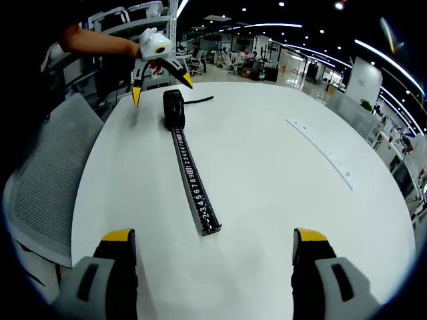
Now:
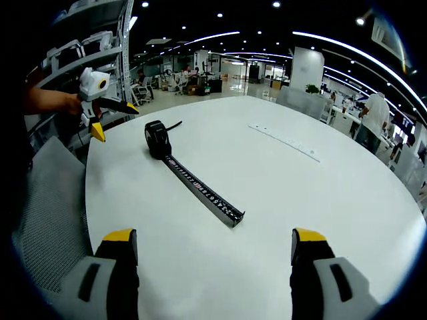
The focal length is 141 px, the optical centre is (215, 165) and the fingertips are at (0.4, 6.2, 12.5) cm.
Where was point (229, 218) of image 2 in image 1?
[202, 225]
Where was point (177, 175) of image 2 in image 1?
[177, 152]
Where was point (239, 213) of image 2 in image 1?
[215, 223]
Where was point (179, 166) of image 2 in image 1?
[183, 143]
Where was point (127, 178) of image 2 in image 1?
[131, 145]
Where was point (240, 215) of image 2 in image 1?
[216, 225]
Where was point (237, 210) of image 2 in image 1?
[216, 219]
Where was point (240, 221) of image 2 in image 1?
[215, 232]
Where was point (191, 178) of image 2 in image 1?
[188, 160]
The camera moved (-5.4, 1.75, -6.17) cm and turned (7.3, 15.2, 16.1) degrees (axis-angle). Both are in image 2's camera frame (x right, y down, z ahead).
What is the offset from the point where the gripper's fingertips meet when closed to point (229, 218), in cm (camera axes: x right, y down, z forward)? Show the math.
Match in image 1: (202, 225)
Lens distortion: small
With the camera's turn undone = (202, 225) rotated by (-7.3, -15.2, -16.1) degrees = (183, 258)
Parallax in x = 183 - 229 = -46 px
Pixels from centre = 183 - 215 = -32 px
Depth = (focal length * move right - pixels from centre * move ahead) / parallax = (141 * (-5.4) - (-32) * (-6.17)) / (-46) = (-761.4 - 197.44) / (-46) = -958.84 / (-46) = 20.8 cm
Right of the camera ~ 2.3 cm
Down from the camera ~ 8.3 cm
From the fingertips = (right, down, depth) - fingertips = (2.3, 8.3, 20.8) - (0.4, 6.2, 12.5) = (1.9, 2.1, 8.3) cm
Between the fingers? no
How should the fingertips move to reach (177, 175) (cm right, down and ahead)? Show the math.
Match in image 1: (177, 152)
Lens distortion: small
With the camera's turn undone = (177, 152) rotated by (-7.3, -15.2, -16.1) degrees = (133, 187)
Parallax in x = 133 - 177 = -44 px
Pixels from centre = 133 - 215 = -82 px
Depth = (focal length * move right - pixels from centre * move ahead) / parallax = (141 * (-5.4) - (-82) * (-6.17)) / (-44) = (-761.4 - 505.94) / (-44) = -1267.34 / (-44) = 28.8 cm
Right of the camera = (x - centre x) * depth / focal length = (177 - 215) * 28.8 / 141 = -7.8 cm
Down from the camera = (y - centre y) * depth / focal length = (175 - 165) * 28.8 / 141 = 2.0 cm
From the fingertips = (right, down, depth) - fingertips = (-7.8, 2.0, 28.8) - (0.4, 6.2, 12.5) = (-8.2, -4.2, 16.3) cm
Between the fingers? no
